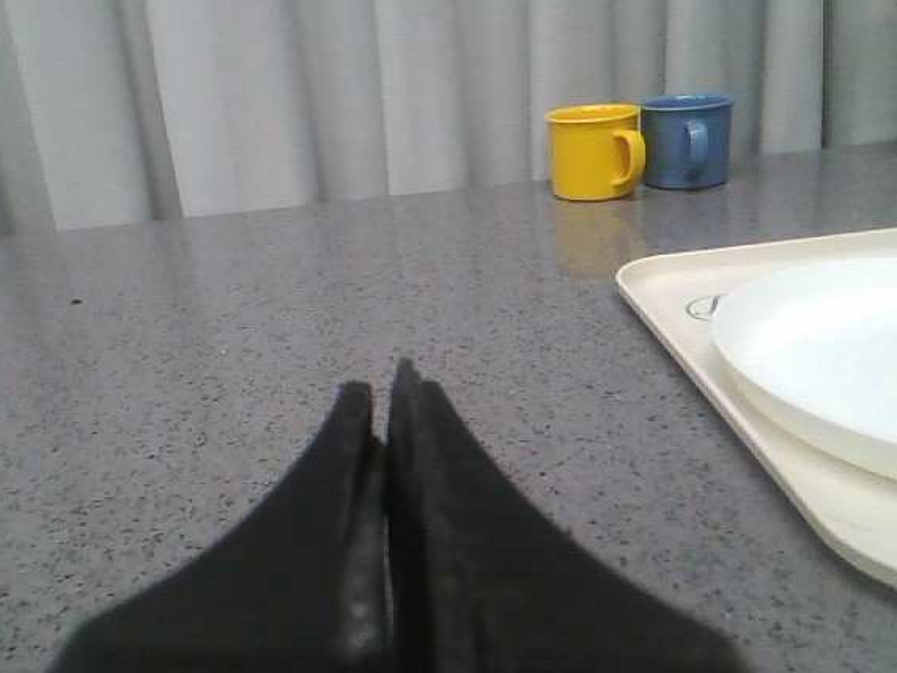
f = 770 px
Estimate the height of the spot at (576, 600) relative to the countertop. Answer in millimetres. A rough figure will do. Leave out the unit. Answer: 121
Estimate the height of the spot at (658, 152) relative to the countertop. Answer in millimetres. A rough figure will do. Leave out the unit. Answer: 29
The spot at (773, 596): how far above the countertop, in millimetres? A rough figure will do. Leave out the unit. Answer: 0
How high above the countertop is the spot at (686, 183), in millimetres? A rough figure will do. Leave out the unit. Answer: 0
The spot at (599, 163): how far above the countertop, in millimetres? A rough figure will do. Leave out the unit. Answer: 29
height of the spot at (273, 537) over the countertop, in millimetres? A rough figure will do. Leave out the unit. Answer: 122
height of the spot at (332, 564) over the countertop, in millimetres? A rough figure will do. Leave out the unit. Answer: 123
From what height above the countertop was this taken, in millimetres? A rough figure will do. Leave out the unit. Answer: 167
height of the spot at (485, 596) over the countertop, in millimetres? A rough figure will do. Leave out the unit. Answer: 122
